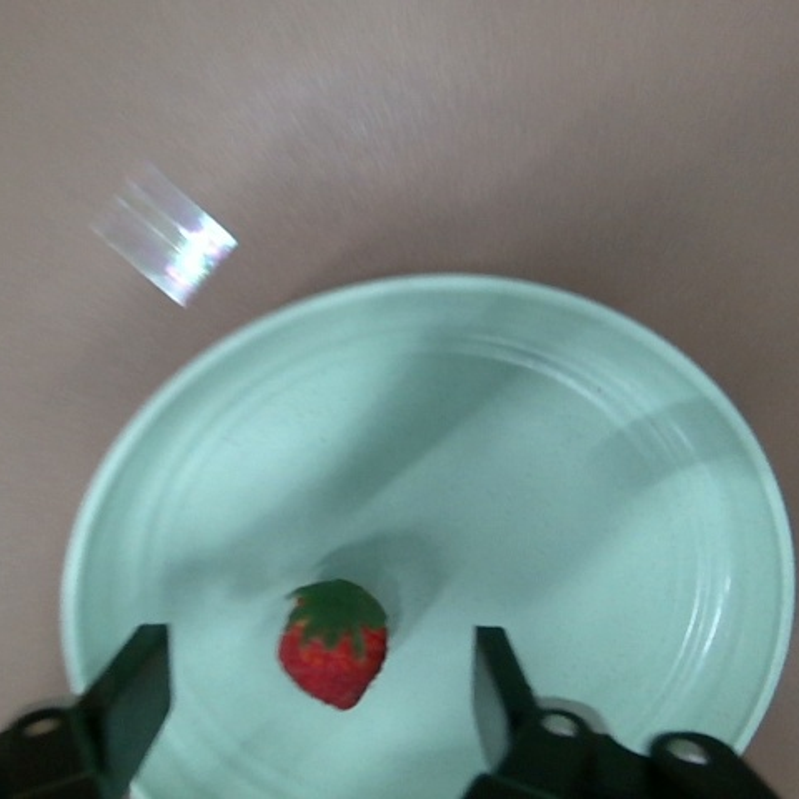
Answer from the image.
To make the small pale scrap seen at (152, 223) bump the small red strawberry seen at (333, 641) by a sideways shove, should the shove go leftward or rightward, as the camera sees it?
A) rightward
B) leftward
A) rightward
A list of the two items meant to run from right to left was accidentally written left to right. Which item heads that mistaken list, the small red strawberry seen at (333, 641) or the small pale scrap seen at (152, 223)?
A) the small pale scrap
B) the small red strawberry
A) the small pale scrap
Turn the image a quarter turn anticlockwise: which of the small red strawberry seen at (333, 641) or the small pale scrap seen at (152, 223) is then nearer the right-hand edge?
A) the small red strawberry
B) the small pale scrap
A) the small red strawberry
